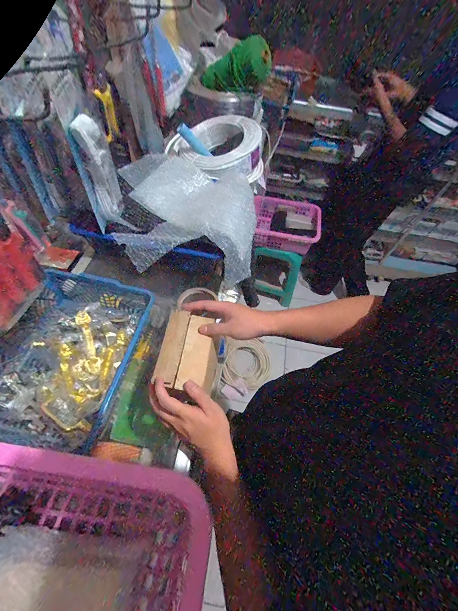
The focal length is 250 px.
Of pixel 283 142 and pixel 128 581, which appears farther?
pixel 283 142

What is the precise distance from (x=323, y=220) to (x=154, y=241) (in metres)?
1.110

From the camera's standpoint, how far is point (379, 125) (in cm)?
106.7

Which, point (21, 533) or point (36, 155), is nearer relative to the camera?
point (21, 533)

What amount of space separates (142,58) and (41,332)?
2.332 feet

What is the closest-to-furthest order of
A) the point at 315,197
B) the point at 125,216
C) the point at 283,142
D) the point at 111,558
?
the point at 111,558 → the point at 125,216 → the point at 283,142 → the point at 315,197

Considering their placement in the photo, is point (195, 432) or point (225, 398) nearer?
point (195, 432)

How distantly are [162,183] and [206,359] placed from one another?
0.473 meters

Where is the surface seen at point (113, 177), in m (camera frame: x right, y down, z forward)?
(-0.223, -0.247, 0.482)

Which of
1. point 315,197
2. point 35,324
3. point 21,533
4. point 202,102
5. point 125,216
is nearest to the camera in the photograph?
point 21,533

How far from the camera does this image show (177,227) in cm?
56.1

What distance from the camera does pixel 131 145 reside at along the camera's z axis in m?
0.698

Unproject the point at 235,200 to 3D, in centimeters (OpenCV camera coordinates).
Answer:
(1.4, -23.8, 56.5)

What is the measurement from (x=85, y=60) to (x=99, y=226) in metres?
0.326

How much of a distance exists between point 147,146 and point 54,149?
0.410 m

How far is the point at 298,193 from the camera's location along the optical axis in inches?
60.71

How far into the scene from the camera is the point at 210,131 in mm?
699

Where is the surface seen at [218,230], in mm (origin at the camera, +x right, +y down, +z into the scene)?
(-21, -154, 514)

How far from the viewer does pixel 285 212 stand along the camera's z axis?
143.6cm

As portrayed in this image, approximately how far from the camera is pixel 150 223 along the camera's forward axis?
1.964ft

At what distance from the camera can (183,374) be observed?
0.385 m

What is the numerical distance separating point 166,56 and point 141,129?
198 mm

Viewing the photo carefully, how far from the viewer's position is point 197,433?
1.167ft
